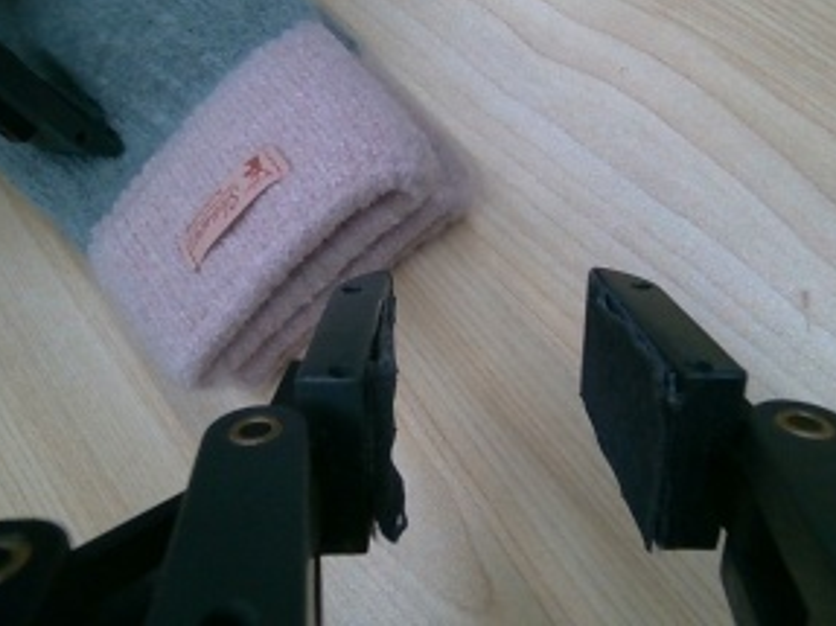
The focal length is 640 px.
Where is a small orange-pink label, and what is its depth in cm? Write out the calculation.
Pixel: (263, 167)
Opposite edges: (185, 253), (278, 153)
Size in the image = sqrt((278 - 185)^2 + (253 - 153)^2) = 137 px
True size ≈ 3.3 cm
Depth = focal length * true size / size in the image = 640 * 3.3 / 137 = 15.4 cm
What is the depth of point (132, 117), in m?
0.173
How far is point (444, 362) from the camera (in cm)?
15.9
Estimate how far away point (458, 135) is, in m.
0.177
